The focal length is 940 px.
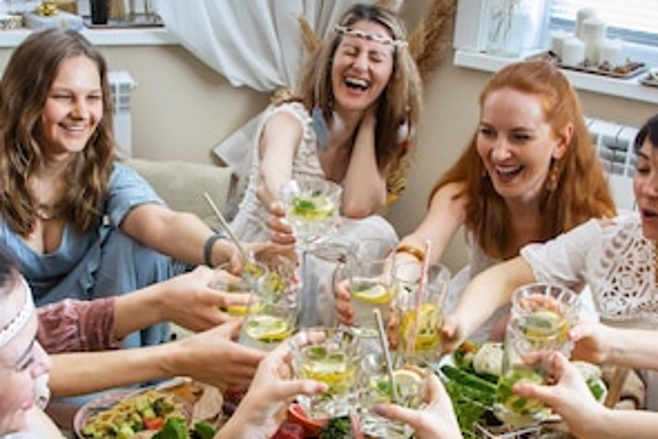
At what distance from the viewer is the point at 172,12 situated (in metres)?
4.03

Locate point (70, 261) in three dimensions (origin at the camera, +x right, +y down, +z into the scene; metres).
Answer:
(-0.73, 0.12, 2.62)

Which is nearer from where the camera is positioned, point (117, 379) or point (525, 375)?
point (525, 375)

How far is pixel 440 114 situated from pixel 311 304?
2.05m

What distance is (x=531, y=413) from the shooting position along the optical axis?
1.62 metres

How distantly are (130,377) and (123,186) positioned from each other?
3.01ft

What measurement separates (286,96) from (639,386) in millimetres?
1748

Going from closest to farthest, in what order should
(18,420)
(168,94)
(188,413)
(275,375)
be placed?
(18,420)
(275,375)
(188,413)
(168,94)

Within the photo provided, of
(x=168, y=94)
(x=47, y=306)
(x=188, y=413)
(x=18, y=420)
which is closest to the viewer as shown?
(x=18, y=420)

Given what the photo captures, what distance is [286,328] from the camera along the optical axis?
1723mm

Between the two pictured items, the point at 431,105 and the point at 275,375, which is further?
the point at 431,105

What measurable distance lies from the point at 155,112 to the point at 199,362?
262 cm

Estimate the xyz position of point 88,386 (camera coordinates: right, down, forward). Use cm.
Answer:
(-51, 35, 193)

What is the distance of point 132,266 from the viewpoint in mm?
2644

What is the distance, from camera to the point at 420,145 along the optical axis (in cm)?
434

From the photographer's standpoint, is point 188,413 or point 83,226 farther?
point 83,226

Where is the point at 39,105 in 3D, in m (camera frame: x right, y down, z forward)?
(-0.76, -0.30, 2.48)

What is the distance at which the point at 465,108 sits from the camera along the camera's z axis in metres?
4.15

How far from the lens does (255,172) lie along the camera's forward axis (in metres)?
3.31

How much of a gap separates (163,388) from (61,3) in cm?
255

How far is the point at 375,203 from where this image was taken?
11.2 feet

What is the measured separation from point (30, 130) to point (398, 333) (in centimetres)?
128

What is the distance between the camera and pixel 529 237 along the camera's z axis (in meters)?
2.70
